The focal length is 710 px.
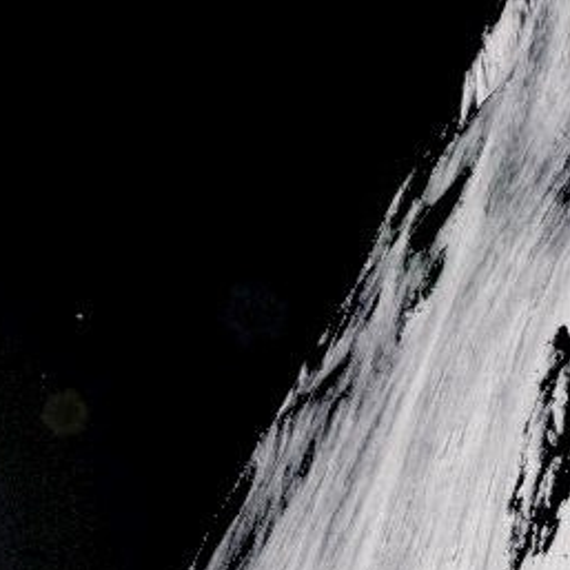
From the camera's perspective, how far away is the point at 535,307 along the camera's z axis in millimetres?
31940

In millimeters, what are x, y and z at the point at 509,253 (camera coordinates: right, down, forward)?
(15195, -1624, 55274)

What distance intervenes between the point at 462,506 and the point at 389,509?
20106mm

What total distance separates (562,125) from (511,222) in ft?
50.6

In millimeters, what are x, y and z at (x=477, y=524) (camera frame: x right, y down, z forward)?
(6679, 8791, 26399)

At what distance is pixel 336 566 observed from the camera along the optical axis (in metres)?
73.2

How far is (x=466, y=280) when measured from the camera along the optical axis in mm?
82087

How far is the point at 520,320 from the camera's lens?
1357 inches

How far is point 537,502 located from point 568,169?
46562 mm

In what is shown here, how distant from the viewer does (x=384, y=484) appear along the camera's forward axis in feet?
208

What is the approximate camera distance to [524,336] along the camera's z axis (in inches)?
1234

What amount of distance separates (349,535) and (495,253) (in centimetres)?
3219

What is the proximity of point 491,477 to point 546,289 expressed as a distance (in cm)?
849

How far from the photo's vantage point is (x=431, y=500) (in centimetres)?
3702

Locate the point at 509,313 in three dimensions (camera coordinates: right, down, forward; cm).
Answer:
(1078, 184, 3870)

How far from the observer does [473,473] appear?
3039cm

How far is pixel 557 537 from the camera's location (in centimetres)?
1123
